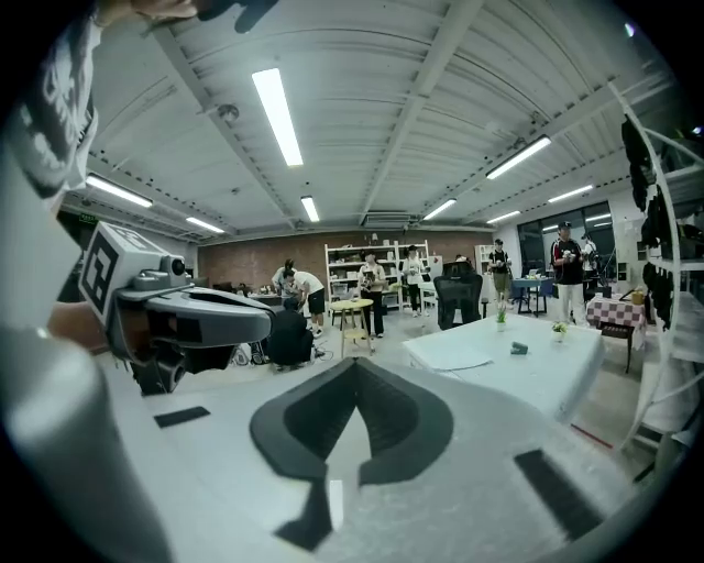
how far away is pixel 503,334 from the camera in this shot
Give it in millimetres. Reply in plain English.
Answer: Pixel 503,334 has a depth from the camera of 596 millimetres.
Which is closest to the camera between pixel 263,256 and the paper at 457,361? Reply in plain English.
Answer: Looking at pixel 263,256 and the paper at 457,361, the camera sits closer to the paper at 457,361.
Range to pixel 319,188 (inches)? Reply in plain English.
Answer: The depth of pixel 319,188 is 122.7 inches.
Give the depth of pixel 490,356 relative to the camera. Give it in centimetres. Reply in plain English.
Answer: Pixel 490,356 has a depth from the camera of 46.5 centimetres.
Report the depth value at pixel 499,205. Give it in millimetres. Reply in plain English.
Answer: In camera coordinates, pixel 499,205 has a depth of 3763 millimetres.
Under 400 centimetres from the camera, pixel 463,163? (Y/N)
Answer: Y
